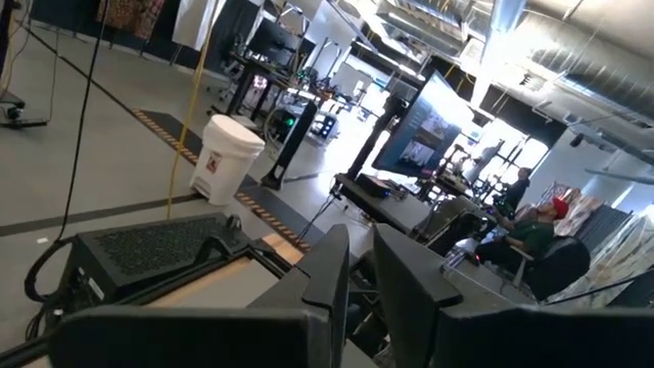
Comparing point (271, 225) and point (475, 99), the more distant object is point (475, 99).
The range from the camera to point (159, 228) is 1185 mm.
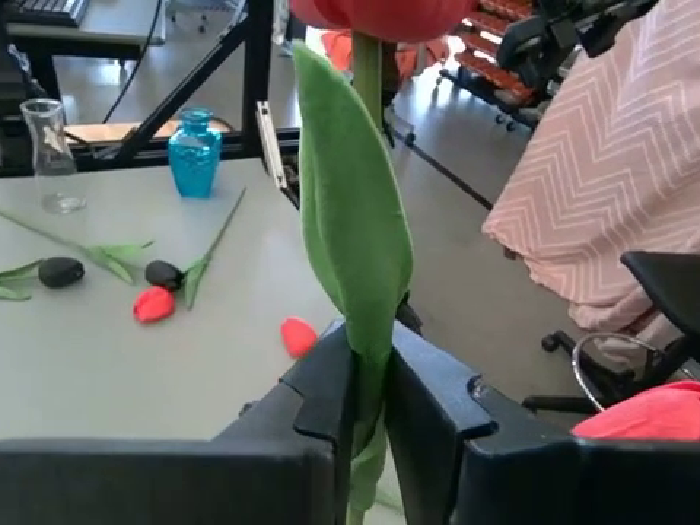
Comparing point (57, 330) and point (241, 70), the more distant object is point (241, 70).
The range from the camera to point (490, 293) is 1994 mm.
